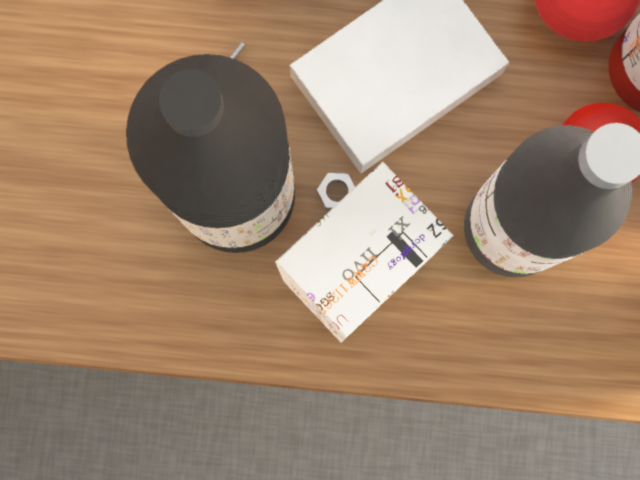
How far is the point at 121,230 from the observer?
0.87 m

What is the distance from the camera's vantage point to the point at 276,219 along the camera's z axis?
789mm

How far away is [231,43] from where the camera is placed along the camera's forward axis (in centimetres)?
88.4

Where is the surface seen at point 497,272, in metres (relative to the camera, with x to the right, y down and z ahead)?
(0.130, 0.024, 0.856)

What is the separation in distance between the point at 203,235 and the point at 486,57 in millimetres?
248

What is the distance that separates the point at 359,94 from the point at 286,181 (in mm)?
146

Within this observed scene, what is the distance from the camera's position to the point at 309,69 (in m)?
0.85

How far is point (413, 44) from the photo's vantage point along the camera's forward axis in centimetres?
84.8

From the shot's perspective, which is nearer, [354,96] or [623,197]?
[623,197]

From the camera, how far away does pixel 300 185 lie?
87.3cm

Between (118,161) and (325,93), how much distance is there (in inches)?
6.50

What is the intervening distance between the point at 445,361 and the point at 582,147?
310 mm

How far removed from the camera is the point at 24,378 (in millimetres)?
1609

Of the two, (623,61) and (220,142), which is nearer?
(220,142)

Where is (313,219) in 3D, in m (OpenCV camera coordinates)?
(-0.005, -0.015, 0.870)

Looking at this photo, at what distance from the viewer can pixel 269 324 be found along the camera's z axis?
86.1 cm

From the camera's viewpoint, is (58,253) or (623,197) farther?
(58,253)

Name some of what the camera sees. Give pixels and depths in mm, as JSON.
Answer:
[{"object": "box", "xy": [362, 251], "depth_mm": 701}, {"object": "nut", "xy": [330, 180], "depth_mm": 859}]
